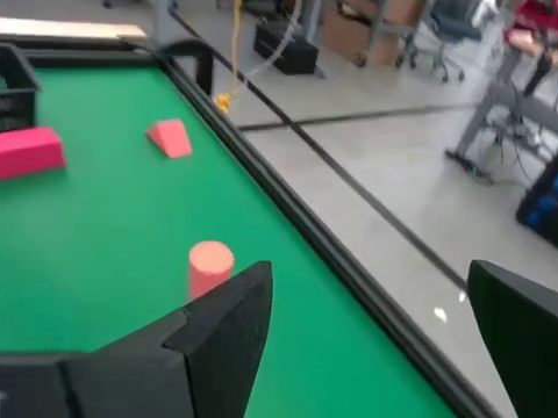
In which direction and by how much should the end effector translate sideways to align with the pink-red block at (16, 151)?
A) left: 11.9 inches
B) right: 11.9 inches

A)

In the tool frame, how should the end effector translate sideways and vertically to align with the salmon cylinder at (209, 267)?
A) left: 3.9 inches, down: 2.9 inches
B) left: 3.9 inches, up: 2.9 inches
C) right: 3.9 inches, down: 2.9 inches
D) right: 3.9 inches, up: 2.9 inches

A)

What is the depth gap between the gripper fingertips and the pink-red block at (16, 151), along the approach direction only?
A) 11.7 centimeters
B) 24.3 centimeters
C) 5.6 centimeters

B)

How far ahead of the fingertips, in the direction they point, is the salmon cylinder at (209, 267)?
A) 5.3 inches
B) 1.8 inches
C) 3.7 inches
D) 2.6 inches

A)

